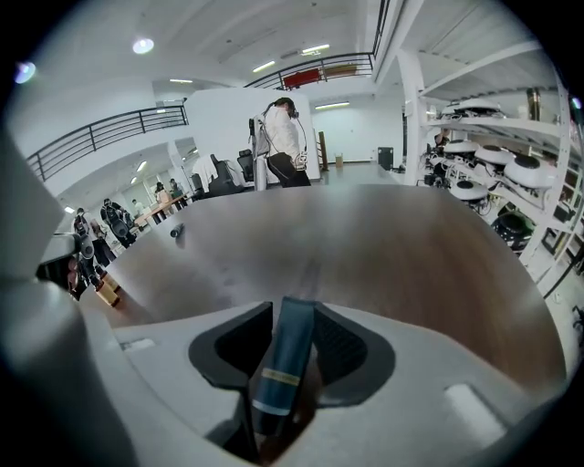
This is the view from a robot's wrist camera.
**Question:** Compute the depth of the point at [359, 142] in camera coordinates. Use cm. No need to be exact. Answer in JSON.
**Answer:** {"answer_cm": 407}

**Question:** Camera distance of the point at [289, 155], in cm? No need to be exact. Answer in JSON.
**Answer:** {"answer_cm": 109}

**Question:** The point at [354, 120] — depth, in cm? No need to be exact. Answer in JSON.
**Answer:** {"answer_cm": 368}

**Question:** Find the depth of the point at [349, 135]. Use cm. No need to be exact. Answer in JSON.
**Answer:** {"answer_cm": 403}

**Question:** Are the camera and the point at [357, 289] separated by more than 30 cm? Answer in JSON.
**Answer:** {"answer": false}

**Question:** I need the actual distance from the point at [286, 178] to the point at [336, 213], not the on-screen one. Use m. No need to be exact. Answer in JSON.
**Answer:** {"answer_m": 1.03}

